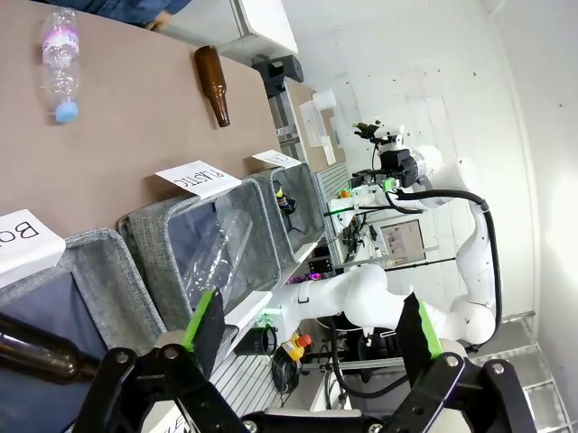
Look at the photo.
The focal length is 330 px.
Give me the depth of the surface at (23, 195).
0.295 metres

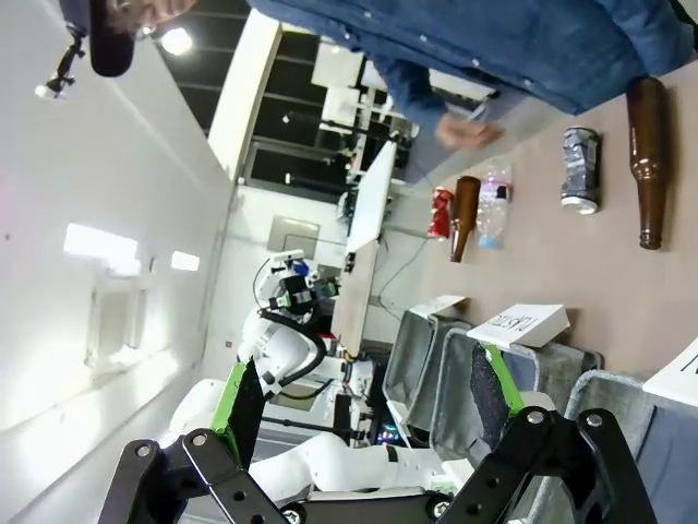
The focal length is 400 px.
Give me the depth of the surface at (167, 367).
3.927 metres

